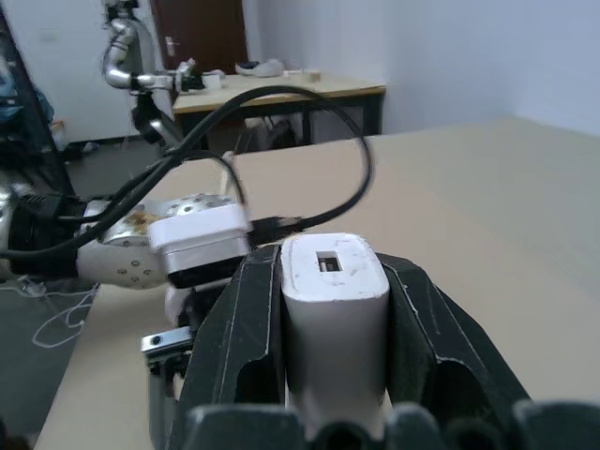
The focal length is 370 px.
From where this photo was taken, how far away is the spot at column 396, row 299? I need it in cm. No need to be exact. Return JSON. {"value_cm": 7}
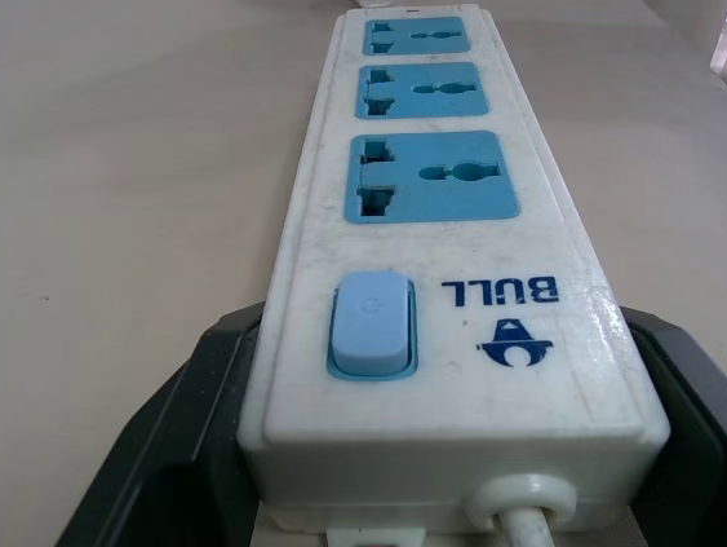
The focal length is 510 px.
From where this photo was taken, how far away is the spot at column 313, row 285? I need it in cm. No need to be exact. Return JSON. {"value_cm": 8}
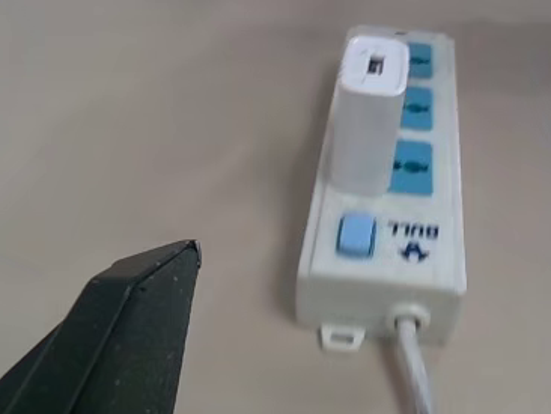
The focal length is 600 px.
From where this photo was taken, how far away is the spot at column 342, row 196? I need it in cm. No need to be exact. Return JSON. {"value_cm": 22}
